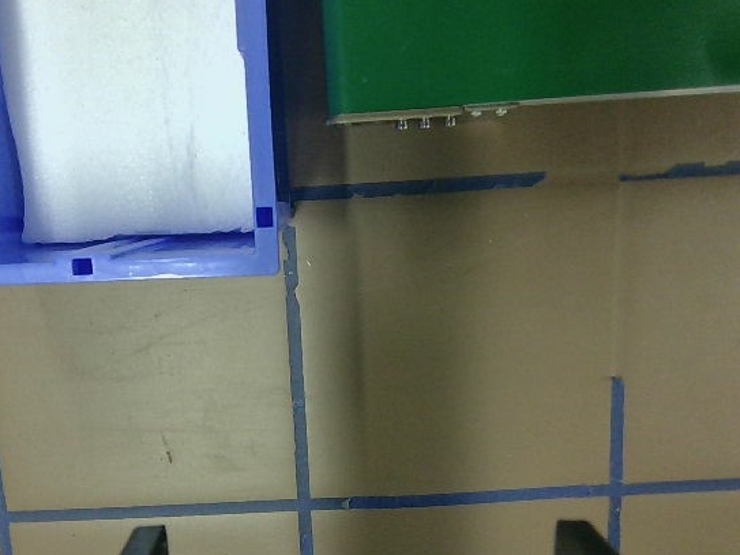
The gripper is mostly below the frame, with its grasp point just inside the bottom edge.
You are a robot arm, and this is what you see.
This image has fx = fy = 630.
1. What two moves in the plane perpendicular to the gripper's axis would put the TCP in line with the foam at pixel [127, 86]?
Left 5.2 inches / up 6.9 inches.
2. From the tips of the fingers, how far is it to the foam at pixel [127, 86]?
13.8 inches.
